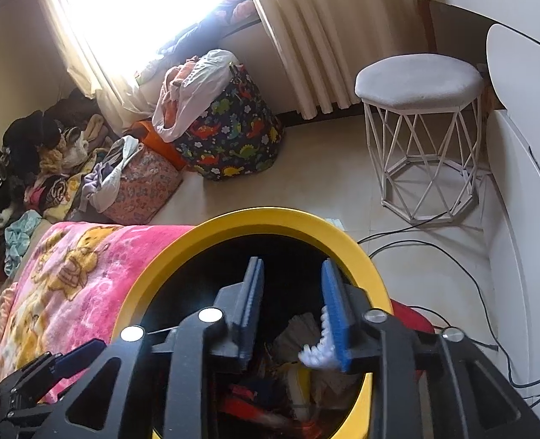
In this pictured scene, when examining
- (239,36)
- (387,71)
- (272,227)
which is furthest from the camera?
(239,36)

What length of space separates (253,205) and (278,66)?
2.320ft

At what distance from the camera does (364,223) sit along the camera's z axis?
0.839 meters

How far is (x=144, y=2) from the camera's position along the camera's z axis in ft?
3.866

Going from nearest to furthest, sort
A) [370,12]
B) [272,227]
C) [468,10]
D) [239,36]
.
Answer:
[272,227] → [468,10] → [370,12] → [239,36]

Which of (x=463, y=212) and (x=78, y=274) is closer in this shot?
(x=78, y=274)

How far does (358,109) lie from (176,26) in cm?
122.5

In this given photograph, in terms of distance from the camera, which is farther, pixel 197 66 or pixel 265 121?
pixel 265 121

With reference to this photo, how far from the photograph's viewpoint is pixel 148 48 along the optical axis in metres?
1.459

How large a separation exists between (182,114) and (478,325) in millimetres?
1276

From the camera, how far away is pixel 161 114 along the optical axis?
3.645 ft

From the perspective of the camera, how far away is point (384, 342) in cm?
6.6

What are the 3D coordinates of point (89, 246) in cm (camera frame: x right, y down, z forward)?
(-36.9, 6.0, 43.8)

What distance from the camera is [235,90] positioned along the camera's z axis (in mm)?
1045

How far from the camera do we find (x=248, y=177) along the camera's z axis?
51.55 inches

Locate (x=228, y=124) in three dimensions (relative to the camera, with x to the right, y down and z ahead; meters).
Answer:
(-0.186, -0.411, 1.082)

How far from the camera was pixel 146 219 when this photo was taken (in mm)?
1445

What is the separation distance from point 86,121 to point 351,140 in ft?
5.879

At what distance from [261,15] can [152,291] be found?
1.130 m

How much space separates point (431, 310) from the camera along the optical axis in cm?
56.1

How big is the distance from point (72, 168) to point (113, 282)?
5.377ft

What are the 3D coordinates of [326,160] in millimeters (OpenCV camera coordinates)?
(254, -266, 1138)
